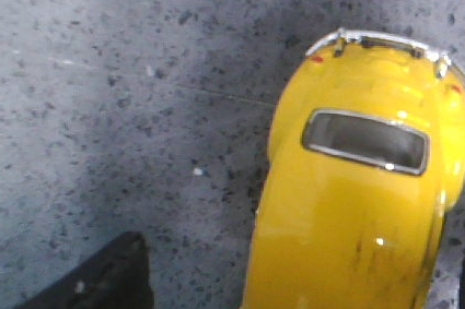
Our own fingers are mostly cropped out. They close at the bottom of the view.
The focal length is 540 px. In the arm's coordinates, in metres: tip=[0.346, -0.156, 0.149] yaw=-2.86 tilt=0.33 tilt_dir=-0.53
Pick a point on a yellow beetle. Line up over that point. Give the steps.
Yellow beetle: pixel (348, 240)
Where the gripper would land: (298, 293)
Gap right in the image ≈ 0.011 m
Gap up in the image ≈ 0.016 m
Image right, in the arm's axes = (cos(yaw), sin(yaw)) = (cos(-2.86), sin(-2.86)) = (-0.961, -0.278)
Image up, in the arm's axes = (-sin(yaw), cos(yaw)) = (0.278, -0.961)
Move = gap right × image right + gap up × image up = 0.011 × (-0.961, -0.278) + 0.016 × (0.278, -0.961) = (-0.006, -0.018) m
New position = tip + move = (0.346, -0.156) + (-0.006, -0.018) = (0.340, -0.174) m
Distance to move = √((-0.006)² + (-0.018)²) = 0.019 m
Already lined up (within 0.02 m)? 0.019 < 0.02, so yes
